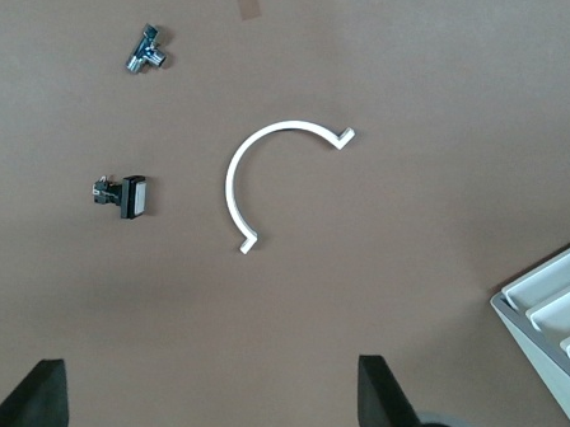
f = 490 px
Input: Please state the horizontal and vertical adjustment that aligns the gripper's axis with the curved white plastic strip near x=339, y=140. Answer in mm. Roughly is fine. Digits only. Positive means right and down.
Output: 119, -73
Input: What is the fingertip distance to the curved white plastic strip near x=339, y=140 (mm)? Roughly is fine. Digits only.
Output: 448
